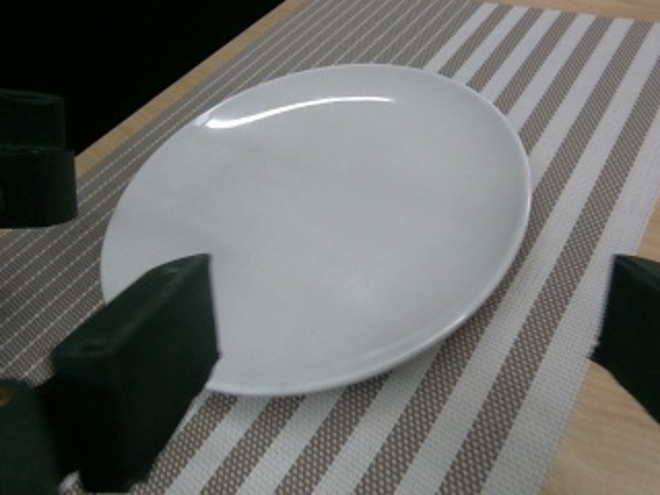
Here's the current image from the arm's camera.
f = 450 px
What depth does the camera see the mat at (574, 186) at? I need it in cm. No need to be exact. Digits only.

20

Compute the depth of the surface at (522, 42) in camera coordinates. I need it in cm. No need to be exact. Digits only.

28

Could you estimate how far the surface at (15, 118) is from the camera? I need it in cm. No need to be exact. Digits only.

21

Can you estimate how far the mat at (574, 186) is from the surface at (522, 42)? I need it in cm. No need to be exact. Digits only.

13

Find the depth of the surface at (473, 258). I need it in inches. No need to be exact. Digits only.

7

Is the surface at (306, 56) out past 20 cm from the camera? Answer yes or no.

Yes

